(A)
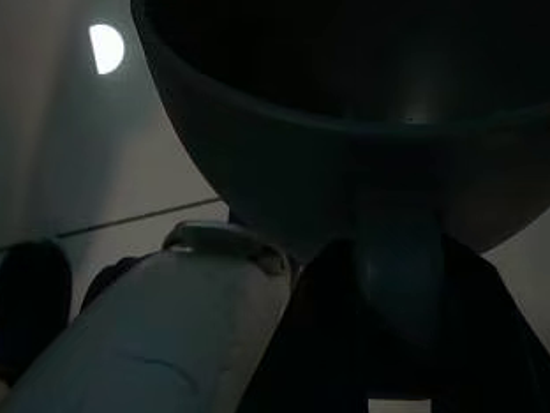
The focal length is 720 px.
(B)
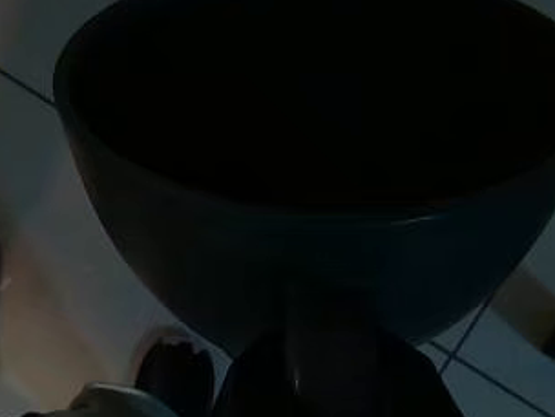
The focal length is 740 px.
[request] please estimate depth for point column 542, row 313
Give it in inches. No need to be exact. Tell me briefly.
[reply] Maybe 24 inches.
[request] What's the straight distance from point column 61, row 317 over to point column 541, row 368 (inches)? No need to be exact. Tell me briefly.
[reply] Estimated: 16 inches.
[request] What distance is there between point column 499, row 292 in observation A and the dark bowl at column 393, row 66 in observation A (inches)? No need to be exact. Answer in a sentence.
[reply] It's about 4 inches.
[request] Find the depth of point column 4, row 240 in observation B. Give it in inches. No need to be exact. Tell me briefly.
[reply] About 24 inches.
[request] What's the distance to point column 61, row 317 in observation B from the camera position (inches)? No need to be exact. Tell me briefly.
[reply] 24 inches or so.
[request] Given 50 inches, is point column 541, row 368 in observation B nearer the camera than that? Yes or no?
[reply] Yes
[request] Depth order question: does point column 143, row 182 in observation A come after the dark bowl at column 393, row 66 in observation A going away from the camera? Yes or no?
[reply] Yes
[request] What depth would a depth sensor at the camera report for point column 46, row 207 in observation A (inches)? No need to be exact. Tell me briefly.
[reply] 27 inches, roughly.
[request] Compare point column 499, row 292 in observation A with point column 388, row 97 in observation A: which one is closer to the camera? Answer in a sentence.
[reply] It's point column 499, row 292 in observation A.
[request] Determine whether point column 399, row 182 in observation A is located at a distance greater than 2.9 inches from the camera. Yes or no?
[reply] Yes
